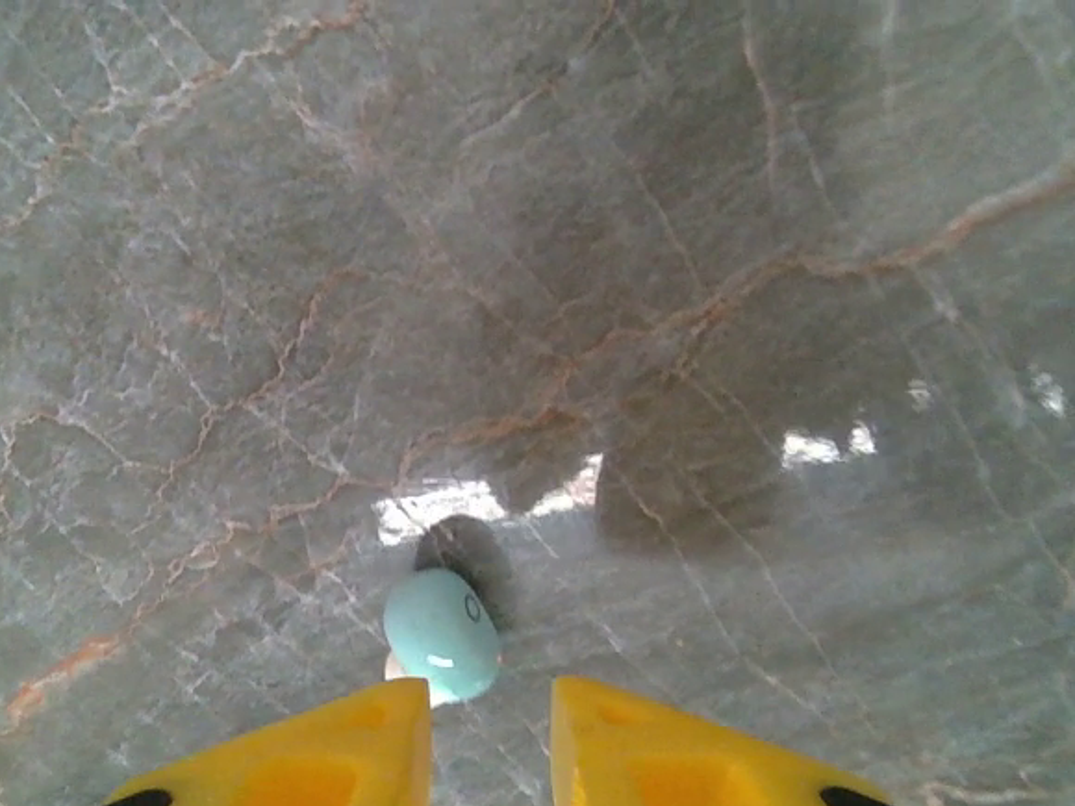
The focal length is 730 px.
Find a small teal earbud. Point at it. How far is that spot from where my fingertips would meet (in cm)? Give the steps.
Where the fingertips would meet: at (492, 711), depth ≈ 9.3 cm
Small teal earbud: at (438, 629), depth ≈ 10.8 cm
Ahead = object depth - fingertip depth = 10.8 - 9.3 = 1.5 cm
Right of the fingertips ≈ -0.8 cm
Down from the fingertips ≈ -0.7 cm
Straight-line distance = √(ahead² + right² + down²) = √(1.5² + (-0.8)² + (-0.7)²) = 1.8 cm
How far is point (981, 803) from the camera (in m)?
0.113
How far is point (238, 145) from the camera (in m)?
0.091
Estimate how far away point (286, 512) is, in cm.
11.9
